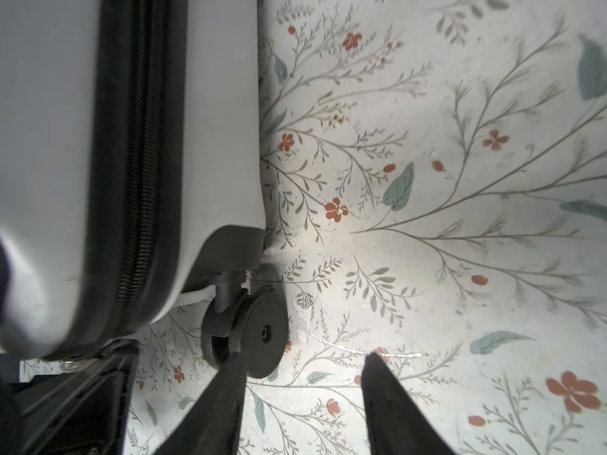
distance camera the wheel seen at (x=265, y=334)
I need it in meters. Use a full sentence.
The camera sees the wheel seen at (x=265, y=334) at a depth of 0.191 metres.

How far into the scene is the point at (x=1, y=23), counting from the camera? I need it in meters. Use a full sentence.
The scene depth at the point at (x=1, y=23) is 0.096 metres.

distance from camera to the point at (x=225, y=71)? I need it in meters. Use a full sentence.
Looking through the camera, the point at (x=225, y=71) is about 0.173 metres away.

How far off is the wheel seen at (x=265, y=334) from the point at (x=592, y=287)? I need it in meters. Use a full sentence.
A string stretched from the point at (x=592, y=287) to the wheel seen at (x=265, y=334) would measure 0.193 metres.

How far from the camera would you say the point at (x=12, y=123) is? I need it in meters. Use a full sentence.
The point at (x=12, y=123) has a depth from the camera of 0.095 metres.

